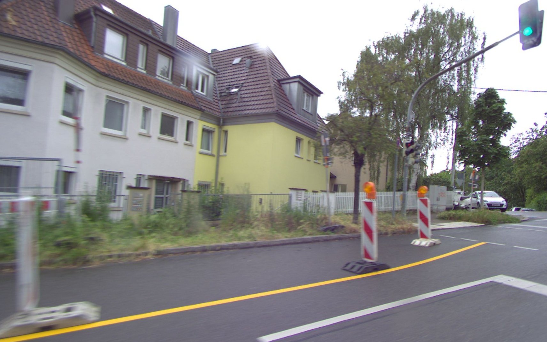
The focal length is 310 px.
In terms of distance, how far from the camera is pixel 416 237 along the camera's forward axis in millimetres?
7965

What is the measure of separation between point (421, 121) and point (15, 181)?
54.6 ft

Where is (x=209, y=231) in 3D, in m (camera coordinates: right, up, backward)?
(-1.80, -1.64, -8.97)

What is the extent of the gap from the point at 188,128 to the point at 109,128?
4.28 m

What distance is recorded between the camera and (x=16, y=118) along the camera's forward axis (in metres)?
10.3

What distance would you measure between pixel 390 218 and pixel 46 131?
11.6 metres

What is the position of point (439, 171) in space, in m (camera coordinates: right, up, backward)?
(12.37, -0.04, -22.89)

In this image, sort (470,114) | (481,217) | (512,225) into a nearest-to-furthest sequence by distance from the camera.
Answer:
(512,225) → (481,217) → (470,114)

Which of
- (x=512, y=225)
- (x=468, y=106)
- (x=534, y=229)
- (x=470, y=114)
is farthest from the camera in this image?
(x=468, y=106)

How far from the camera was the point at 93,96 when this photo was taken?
506 inches

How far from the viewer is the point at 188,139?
56.0 feet

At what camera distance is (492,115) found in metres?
13.3

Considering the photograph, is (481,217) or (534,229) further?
(481,217)

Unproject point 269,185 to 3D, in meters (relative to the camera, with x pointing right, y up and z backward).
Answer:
(-0.20, -0.74, -16.67)

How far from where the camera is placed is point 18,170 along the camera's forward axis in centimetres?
1036

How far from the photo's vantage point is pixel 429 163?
62.2 feet

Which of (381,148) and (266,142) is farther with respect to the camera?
(266,142)

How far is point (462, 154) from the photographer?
45.9ft

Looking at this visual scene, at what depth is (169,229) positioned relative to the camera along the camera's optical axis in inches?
320

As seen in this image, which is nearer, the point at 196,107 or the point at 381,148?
the point at 381,148

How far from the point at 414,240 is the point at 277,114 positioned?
10664mm

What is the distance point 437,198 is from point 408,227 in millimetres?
9032

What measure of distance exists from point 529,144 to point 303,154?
2910 cm
